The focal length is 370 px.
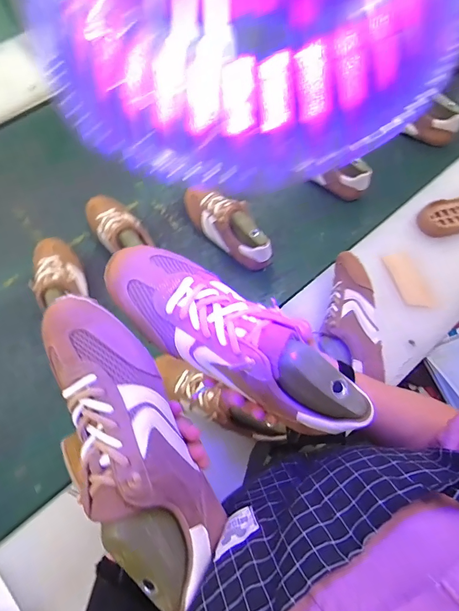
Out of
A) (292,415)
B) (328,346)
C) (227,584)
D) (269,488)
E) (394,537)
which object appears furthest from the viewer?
(328,346)

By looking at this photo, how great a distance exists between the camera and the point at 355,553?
0.24 m

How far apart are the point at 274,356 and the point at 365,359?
37.5 cm

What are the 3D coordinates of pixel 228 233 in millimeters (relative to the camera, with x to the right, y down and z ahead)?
(-3, -155, 789)

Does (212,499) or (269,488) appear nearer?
(212,499)

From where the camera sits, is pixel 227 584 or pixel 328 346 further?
pixel 328 346

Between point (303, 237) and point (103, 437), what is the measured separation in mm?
685

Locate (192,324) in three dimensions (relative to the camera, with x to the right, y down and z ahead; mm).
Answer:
(-31, 16, 310)

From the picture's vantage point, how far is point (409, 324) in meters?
0.71

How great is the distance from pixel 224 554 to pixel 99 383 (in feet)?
0.55

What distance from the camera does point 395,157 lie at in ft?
3.02

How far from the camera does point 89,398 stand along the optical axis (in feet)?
0.94

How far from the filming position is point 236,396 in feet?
1.12

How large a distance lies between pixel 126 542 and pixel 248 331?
0.18 metres

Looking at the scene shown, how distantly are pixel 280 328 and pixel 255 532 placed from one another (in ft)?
0.55

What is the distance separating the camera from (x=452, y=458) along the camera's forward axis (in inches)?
10.73

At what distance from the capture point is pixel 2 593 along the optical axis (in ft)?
1.78

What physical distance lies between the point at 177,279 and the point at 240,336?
8.1 centimetres

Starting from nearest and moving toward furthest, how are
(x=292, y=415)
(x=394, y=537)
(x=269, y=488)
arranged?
(x=394, y=537)
(x=292, y=415)
(x=269, y=488)

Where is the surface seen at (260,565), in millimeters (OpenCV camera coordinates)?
(23, 191, 270)

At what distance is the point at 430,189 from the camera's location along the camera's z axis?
1.10m

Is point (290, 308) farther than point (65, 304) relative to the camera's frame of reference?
Yes

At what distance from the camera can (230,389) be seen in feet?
1.12
